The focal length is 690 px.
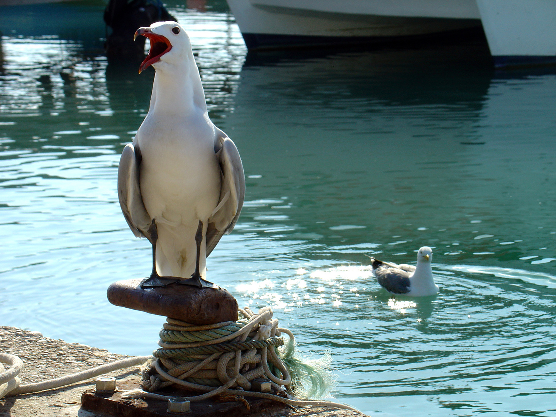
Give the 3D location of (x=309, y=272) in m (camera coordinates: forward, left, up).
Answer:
(6.57, -0.30, -0.61)

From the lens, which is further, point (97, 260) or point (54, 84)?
point (54, 84)

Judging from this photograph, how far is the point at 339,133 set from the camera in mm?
12078

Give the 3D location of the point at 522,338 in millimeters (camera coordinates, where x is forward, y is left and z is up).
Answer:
(5320, -1874, -997)

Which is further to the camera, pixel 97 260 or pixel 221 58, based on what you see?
pixel 221 58

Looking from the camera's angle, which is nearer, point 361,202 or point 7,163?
point 361,202

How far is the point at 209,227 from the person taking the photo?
3682mm

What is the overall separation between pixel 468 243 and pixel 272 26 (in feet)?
58.4

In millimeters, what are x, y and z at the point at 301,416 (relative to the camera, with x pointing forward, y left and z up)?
(3207, -110, -960)

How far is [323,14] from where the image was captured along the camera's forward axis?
2323 centimetres

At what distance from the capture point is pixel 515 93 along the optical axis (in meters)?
15.5

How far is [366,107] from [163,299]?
11.6 metres

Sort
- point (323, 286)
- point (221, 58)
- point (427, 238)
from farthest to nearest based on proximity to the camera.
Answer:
1. point (221, 58)
2. point (427, 238)
3. point (323, 286)

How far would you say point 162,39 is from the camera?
10.6 ft

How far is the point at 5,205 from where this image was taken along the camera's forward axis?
8.48 meters

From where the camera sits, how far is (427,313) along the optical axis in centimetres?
602

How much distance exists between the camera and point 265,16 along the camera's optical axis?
2320 cm

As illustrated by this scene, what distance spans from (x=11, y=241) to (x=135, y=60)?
15.2 metres

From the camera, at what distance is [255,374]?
10.7 feet

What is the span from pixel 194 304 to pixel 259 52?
21.3 meters

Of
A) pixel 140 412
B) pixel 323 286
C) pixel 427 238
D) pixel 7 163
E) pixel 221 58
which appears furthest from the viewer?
pixel 221 58

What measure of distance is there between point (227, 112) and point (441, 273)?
7878 millimetres

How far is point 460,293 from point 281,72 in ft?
44.6
